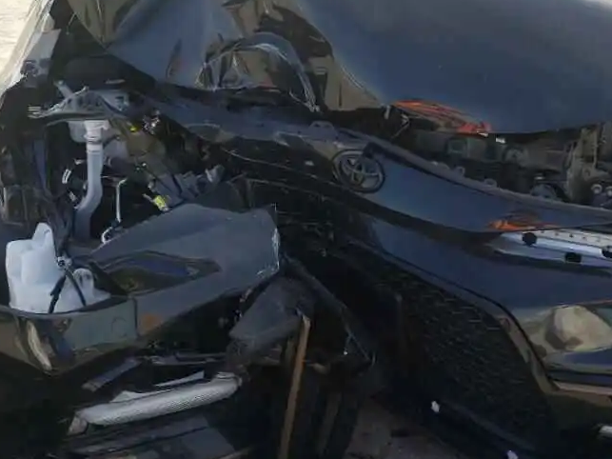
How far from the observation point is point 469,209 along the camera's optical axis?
1.94m

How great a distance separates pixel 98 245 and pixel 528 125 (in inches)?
41.8

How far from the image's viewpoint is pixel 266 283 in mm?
1966

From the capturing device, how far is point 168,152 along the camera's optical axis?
2327 millimetres

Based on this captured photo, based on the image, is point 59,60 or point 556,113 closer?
point 556,113

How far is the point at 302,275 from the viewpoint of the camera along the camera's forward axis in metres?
2.05

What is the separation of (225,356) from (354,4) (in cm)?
88

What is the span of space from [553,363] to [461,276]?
272 millimetres

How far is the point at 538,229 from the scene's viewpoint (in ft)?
6.31

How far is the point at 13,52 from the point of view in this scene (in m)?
2.68

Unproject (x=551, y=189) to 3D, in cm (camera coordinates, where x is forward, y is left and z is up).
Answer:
(208, -59, 10)

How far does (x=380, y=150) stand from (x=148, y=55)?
66 cm

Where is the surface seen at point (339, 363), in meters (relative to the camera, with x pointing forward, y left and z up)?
(2.16, -0.08, -0.33)

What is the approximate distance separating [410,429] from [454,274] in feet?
2.80

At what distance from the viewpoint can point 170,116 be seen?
224 centimetres

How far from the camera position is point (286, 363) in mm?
2050

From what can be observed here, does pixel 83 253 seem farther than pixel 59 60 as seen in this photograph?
No

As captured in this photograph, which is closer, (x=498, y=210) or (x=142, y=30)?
(x=498, y=210)

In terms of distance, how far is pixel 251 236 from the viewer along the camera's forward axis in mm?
1931

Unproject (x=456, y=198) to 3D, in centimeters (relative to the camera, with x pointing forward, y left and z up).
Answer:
(195, -34, 7)

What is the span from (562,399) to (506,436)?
25cm
